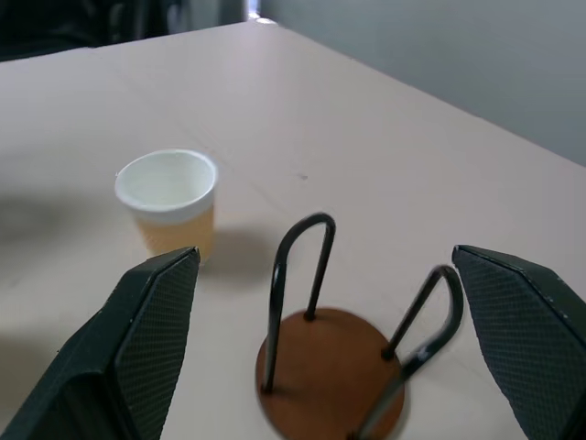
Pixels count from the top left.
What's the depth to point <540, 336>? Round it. 3 in
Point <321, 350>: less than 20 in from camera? Yes
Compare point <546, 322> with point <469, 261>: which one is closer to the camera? Point <546, 322>
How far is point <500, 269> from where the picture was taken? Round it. 3 in
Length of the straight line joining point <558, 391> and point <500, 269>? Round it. 1 in
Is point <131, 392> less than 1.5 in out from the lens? No
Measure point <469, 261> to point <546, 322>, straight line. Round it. 1 in
